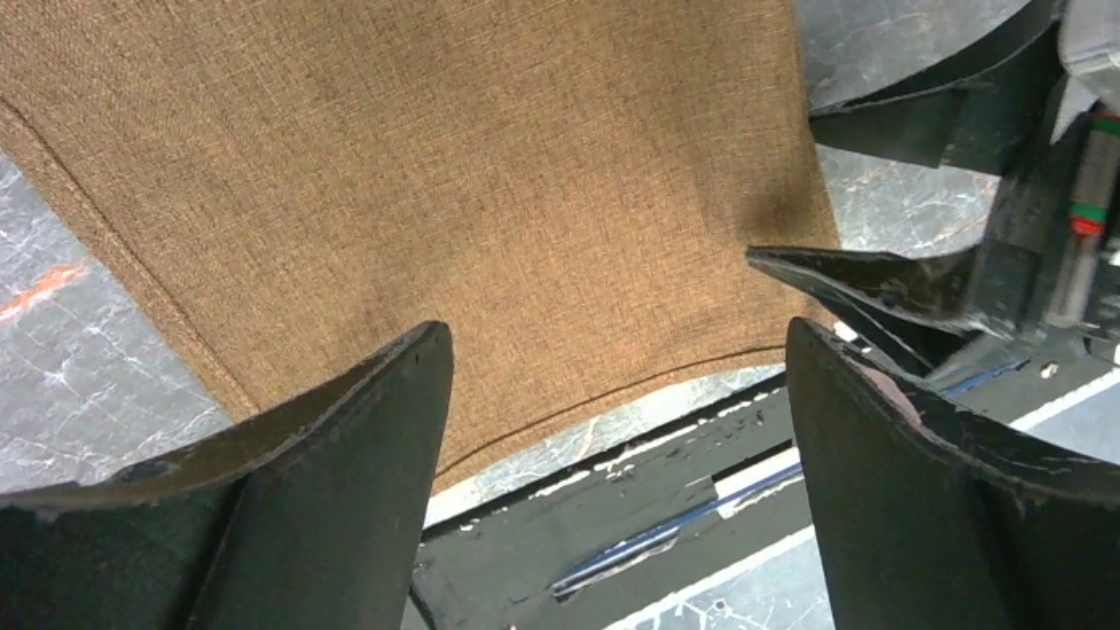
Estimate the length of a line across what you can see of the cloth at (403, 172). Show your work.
Physical size ≈ 27.6 cm
Edge pixels: (26, 172), (818, 172)
Size in pixels = 818 − 26 = 792 px
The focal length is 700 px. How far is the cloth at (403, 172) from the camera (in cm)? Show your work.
Distance = focal length × physical size / size in pixels = 700 × 27.6 / 792 = 24.4 cm
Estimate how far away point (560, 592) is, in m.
0.35
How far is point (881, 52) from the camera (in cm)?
28.7
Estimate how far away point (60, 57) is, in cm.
19.0
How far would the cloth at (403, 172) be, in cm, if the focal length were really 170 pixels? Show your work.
Distance = focal length × physical size / size in pixels = 170 × 27.6 / 792 = 5.9 cm
